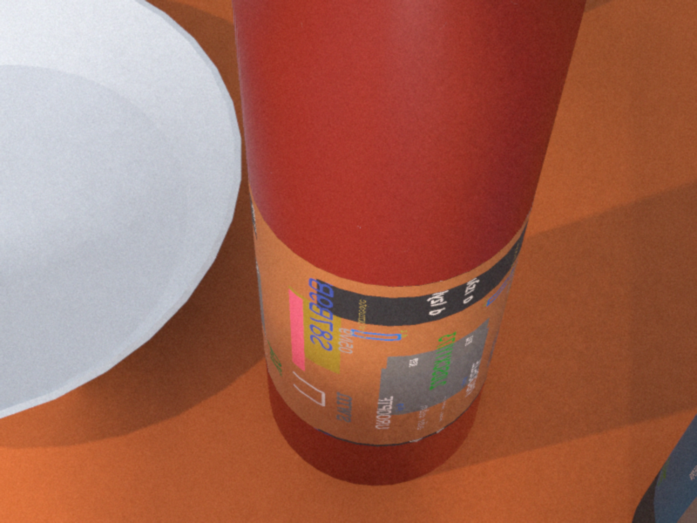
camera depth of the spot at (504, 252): 33.7 centimetres
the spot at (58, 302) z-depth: 49.6 centimetres
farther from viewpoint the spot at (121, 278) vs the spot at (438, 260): the spot at (121, 278)
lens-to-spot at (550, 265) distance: 51.5 centimetres
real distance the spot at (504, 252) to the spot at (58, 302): 23.3 centimetres
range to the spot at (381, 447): 42.5 centimetres
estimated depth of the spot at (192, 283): 45.4 centimetres
